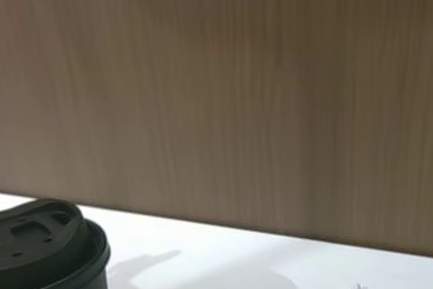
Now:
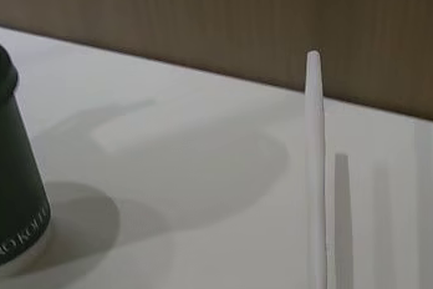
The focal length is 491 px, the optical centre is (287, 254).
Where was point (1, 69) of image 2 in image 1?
[101, 242]
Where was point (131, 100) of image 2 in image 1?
[159, 251]
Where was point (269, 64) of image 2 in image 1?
[270, 217]
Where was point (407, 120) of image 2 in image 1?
[385, 254]
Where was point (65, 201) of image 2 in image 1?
out of view
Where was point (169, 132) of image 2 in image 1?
[196, 276]
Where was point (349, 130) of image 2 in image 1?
[341, 265]
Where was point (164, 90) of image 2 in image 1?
[185, 242]
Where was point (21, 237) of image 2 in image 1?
out of view
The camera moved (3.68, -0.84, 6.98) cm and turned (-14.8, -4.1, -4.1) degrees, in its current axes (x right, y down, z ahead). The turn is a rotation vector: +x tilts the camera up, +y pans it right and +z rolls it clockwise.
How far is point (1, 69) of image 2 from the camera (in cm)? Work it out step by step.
In image 1: (101, 242)
Lens distortion: small
With the camera's turn undone = (101, 242) rotated by (14.8, 4.1, 4.1) degrees = (139, 101)
Shift in x = 139 - 1 = 138 px
Pixels from centre = 139 - 287 = -148 px
Depth = (focal length × move right - pixels from centre × move ahead) / shift = (491 × 3.68 - (-148) × 6.98) / 138 = (1806.88 - (-1033.04)) / 138 = 2839.92 / 138 = 20.6 cm
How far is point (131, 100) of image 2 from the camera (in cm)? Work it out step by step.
In image 1: (159, 251)
Lens distortion: small
With the camera's turn undone = (159, 251) rotated by (14.8, 4.1, 4.1) degrees = (197, 114)
Shift in x = 197 - 131 = 66 px
Pixels from centre = 197 - 287 = -90 px
Depth = (focal length × move right - pixels from centre × move ahead) / shift = (491 × 3.68 - (-90) × 6.98) / 66 = (1806.88 - (-628.2)) / 66 = 2435.08 / 66 = 36.9 cm
